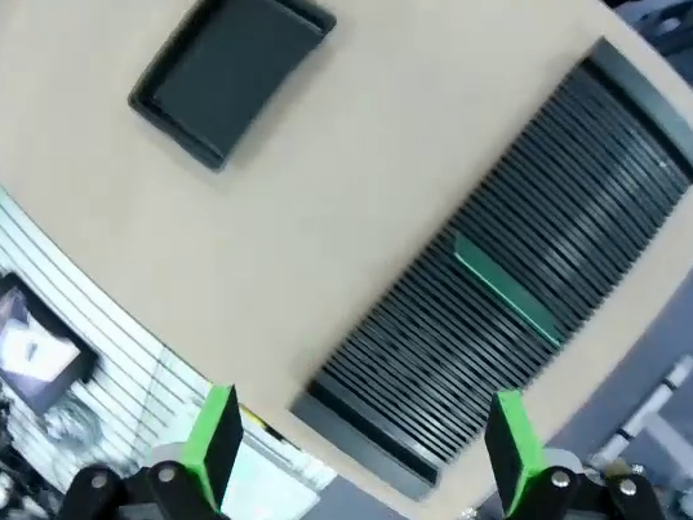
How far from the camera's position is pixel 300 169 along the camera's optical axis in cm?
45.6

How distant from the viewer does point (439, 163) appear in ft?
1.451

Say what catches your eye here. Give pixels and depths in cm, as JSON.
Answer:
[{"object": "long black slotted rack", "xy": [512, 272], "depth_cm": 42.7}]

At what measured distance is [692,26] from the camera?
2.659 feet

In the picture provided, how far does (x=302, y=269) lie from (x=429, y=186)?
6.00 inches

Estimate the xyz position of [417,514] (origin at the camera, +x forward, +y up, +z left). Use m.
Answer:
(0.504, -0.313, -0.086)

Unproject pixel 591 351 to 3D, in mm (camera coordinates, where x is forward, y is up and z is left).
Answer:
(451, -100, -270)

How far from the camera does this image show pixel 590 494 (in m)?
0.086

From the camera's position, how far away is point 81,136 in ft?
1.543

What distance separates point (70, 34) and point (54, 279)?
0.394 m

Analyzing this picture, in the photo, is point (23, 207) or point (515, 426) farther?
point (23, 207)

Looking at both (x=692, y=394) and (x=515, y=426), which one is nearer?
(x=515, y=426)

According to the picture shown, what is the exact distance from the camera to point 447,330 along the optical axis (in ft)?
1.454

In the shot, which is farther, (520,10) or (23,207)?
(23,207)

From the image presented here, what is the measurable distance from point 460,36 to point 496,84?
0.201 feet

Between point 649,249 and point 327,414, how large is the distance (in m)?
0.390

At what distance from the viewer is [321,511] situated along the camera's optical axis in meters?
1.538

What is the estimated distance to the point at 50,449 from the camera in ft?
2.314
